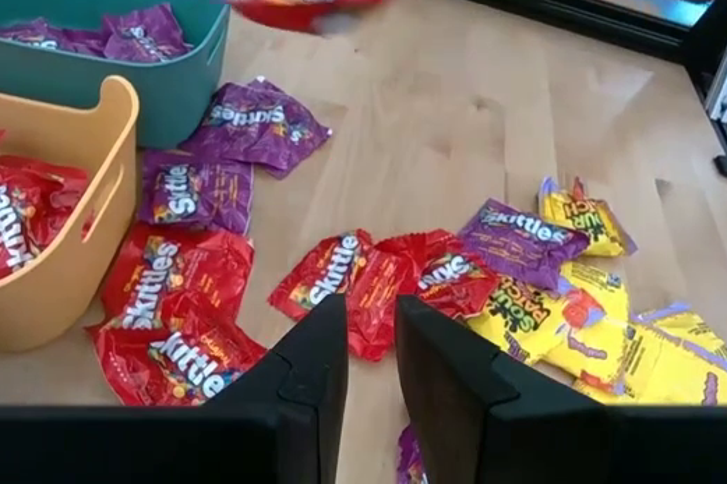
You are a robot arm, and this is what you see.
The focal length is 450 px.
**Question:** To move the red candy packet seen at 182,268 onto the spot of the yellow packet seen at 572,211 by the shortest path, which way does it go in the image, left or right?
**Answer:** right

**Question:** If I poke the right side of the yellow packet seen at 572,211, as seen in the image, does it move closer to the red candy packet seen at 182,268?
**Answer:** yes

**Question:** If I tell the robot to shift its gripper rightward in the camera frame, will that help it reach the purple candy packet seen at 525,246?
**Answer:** yes

